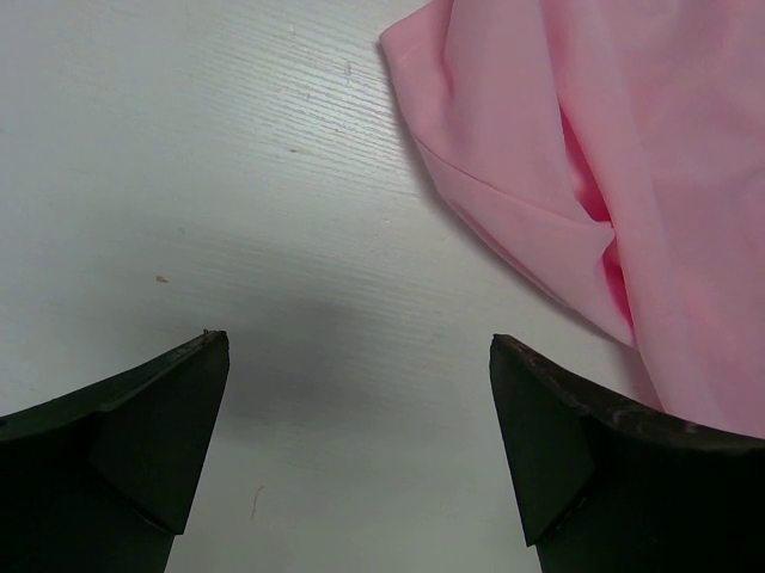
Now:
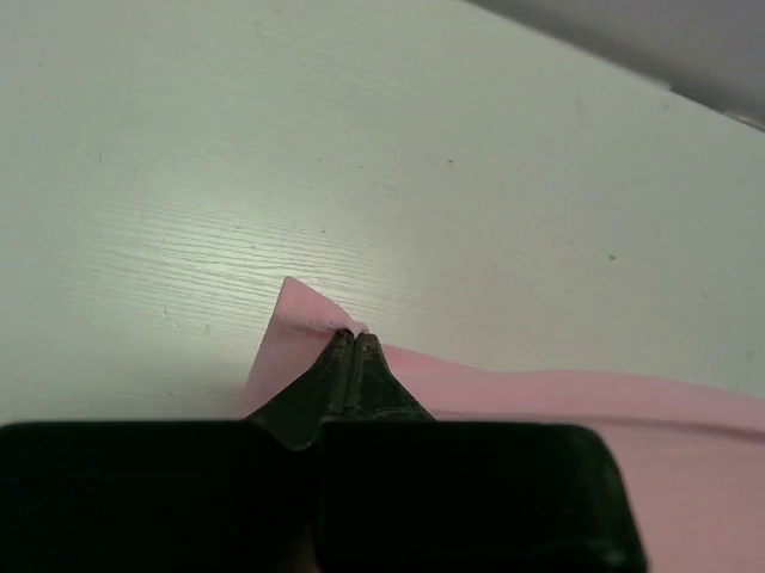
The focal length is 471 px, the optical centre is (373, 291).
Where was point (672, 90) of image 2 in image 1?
out of view
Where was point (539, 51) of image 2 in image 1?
out of view
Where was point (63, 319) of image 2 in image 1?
[165, 18]
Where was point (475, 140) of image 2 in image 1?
out of view
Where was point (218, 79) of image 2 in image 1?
out of view
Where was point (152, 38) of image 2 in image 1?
out of view
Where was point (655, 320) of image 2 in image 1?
out of view
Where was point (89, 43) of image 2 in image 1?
out of view
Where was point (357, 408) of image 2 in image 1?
on the gripper
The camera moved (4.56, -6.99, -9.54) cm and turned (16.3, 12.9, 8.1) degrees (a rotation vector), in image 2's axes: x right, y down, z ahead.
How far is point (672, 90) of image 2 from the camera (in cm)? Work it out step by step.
Same point in image 1: out of view, so can't triangulate
Estimated depth ≈ 56.8 cm
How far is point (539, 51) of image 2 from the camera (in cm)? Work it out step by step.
Same point in image 1: out of view, so can't triangulate
Estimated depth ≈ 49.5 cm
